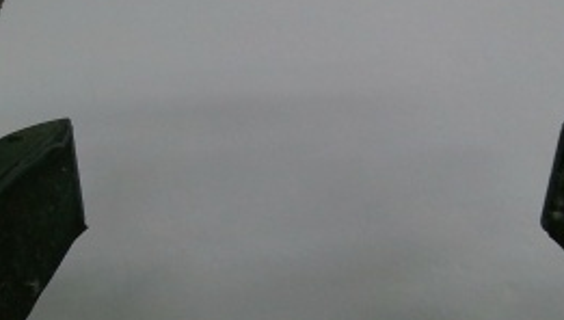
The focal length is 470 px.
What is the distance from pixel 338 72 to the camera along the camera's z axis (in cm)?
17.6

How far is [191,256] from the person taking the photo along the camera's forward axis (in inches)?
5.33

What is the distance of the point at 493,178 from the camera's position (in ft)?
0.507

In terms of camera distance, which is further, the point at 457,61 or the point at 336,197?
the point at 457,61

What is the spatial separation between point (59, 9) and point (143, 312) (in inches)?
5.20

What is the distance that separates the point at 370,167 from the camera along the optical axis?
154 millimetres

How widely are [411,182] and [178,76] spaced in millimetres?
90

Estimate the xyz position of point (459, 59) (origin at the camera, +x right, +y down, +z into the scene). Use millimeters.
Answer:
(69, -39, 183)

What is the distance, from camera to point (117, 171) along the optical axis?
0.487ft

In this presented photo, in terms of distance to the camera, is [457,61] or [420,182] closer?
[420,182]

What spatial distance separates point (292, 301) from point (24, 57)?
0.134m

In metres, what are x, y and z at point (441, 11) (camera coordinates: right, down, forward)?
(0.068, -0.063, 0.198)

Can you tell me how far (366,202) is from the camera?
14.7 centimetres

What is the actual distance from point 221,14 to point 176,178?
0.079 meters

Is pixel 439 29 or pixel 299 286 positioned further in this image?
pixel 439 29

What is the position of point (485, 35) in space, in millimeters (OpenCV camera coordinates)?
(83, -51, 191)

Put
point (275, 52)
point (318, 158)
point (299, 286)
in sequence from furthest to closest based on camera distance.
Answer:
point (275, 52) > point (318, 158) > point (299, 286)

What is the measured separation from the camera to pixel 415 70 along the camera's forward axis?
0.179 meters

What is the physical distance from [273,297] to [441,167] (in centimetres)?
6.9

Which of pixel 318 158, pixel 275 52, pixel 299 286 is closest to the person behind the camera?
pixel 299 286

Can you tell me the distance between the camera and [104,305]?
0.127m

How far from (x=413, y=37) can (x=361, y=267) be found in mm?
100

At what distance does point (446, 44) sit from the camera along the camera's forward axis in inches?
7.38
